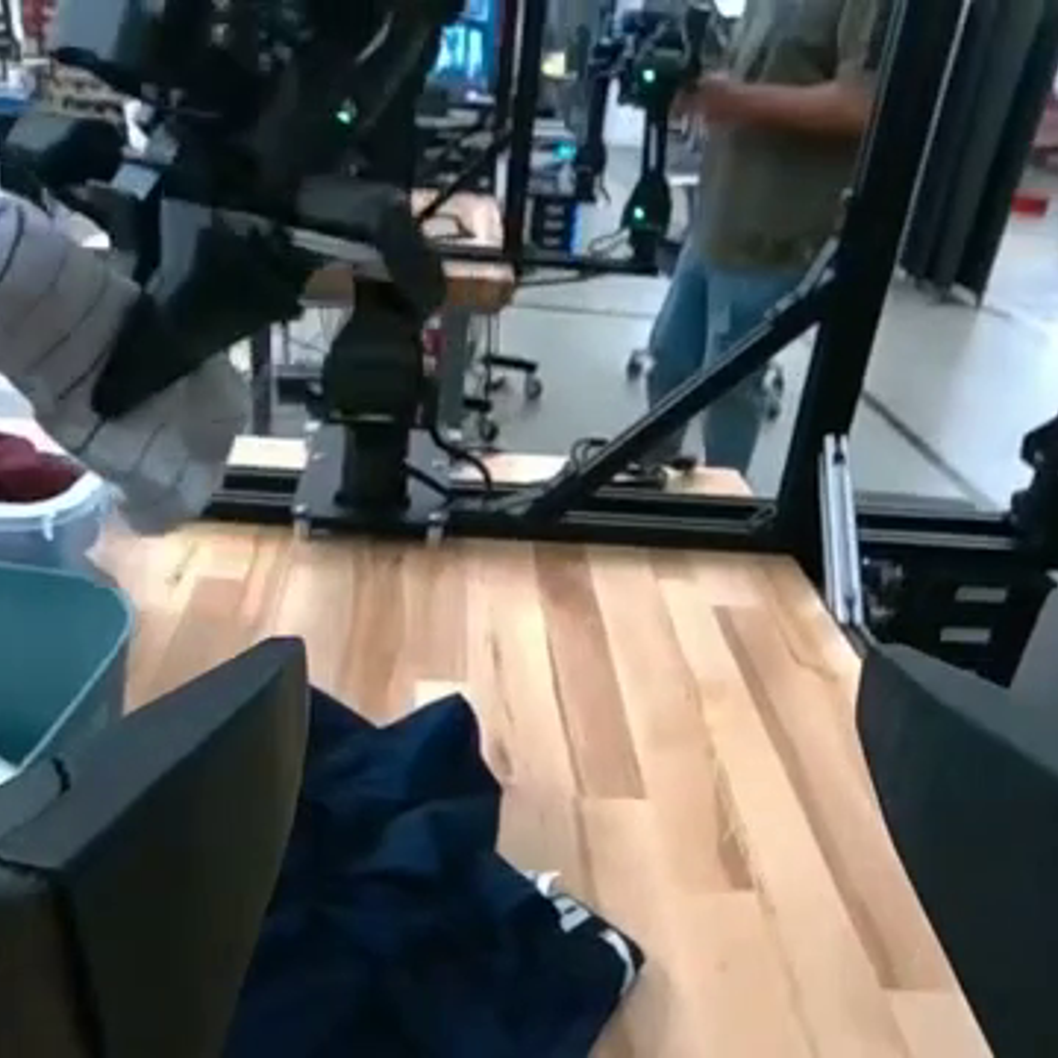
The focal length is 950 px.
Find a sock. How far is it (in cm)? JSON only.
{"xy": [39, 298], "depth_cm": 32.7}
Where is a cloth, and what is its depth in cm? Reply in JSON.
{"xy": [430, 956], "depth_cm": 41.3}
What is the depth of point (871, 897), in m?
0.523
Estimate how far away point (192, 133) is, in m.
0.339
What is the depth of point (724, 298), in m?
2.461
